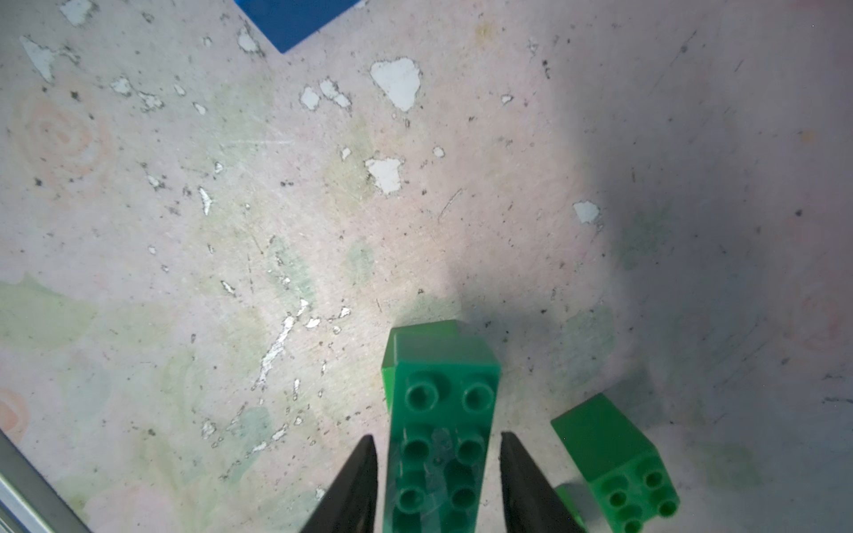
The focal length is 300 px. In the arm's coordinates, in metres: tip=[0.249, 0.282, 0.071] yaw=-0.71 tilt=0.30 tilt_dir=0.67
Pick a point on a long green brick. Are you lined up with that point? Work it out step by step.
Long green brick: at (441, 384)
Where the gripper would land: (432, 446)
Gap right in the picture ≈ 0.003 m
Gap up in the picture ≈ 0.026 m
Picture right, in the arm's axes = (cos(yaw), sin(yaw)) = (cos(-0.71), sin(-0.71)) = (0.758, -0.652)
Picture up, in the arm's axes = (-sin(yaw), cos(yaw)) = (0.652, 0.758)
Move = gap right · picture right + gap up · picture up = 0.003 · (0.758, -0.652) + 0.026 · (0.652, 0.758) = (0.019, 0.018) m
Target = tip + move = (0.249, 0.282) + (0.019, 0.018) = (0.268, 0.300) m
Length of the move = √(0.019² + 0.018²) = 0.026 m
Lined up (within 0.02 m)? 0.026 ≥ 0.02, so no
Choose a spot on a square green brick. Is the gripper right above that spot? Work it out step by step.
Square green brick: at (613, 458)
Where the gripper would land: (432, 446)
Gap right in the picture ≈ 0.080 m
Gap up in the picture ≈ -0.029 m
Picture right, in the arm's axes = (cos(yaw), sin(yaw)) = (cos(-0.71), sin(-0.71)) = (0.758, -0.652)
Picture up, in the arm's axes = (-sin(yaw), cos(yaw)) = (0.652, 0.758)
Move = gap right · picture right + gap up · picture up = 0.080 · (0.758, -0.652) + (-0.029) · (0.652, 0.758) = (0.042, -0.074) m
Target = tip + move = (0.249, 0.282) + (0.042, -0.074) = (0.291, 0.208) m
Length of the move = √(0.042² + (-0.074)²) = 0.085 m
Lined up (within 0.02 m)? 0.085 ≥ 0.02, so no
